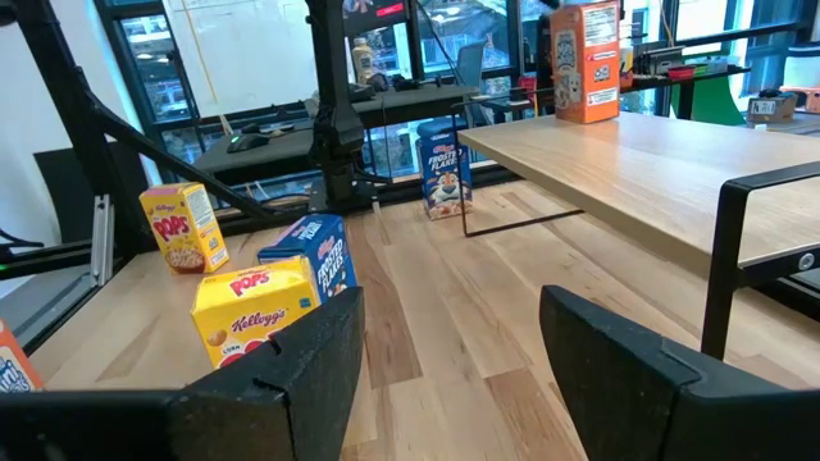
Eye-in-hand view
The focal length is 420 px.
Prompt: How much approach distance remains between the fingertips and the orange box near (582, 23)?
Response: Estimated 37.2 centimeters.

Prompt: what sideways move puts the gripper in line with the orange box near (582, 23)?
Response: It's 15.5 centimeters right.

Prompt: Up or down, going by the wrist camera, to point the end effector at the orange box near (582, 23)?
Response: Needs to go up.

